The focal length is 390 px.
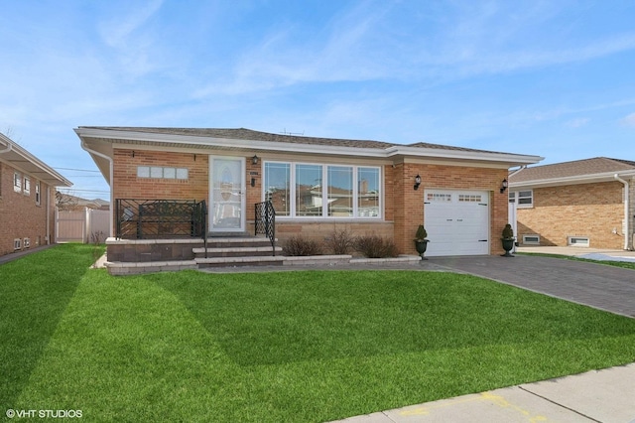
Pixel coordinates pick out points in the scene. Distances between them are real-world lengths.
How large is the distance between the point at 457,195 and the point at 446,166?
3.30 feet

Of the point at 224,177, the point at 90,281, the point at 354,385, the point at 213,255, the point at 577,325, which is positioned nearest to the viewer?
the point at 354,385

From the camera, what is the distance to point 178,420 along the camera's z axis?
8.77 ft

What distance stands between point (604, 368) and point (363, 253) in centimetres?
746

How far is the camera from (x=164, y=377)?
3322mm

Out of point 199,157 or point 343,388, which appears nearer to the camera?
point 343,388

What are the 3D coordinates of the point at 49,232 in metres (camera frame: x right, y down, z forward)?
(-13.59, 1.08, 19.84)

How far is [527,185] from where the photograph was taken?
803 inches

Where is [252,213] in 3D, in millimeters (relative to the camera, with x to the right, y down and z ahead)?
(-1780, 68, 10734)

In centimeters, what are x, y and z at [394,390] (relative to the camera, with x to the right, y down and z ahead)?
(63, 146, 320)

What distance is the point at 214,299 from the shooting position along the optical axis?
582cm

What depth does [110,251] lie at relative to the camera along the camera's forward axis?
8453 mm

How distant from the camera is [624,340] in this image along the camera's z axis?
4562 millimetres

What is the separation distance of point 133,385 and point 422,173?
10.1m

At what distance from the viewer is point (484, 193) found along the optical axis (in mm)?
12680

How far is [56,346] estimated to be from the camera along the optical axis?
13.1 feet

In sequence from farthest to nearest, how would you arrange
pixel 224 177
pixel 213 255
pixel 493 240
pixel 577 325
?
1. pixel 493 240
2. pixel 224 177
3. pixel 213 255
4. pixel 577 325

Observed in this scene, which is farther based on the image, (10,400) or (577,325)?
(577,325)

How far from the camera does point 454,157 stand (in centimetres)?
1163

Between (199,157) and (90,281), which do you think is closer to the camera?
(90,281)

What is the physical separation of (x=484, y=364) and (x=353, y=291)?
2.97 metres

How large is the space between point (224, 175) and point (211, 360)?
7.49 m

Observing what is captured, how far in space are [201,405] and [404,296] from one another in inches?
162
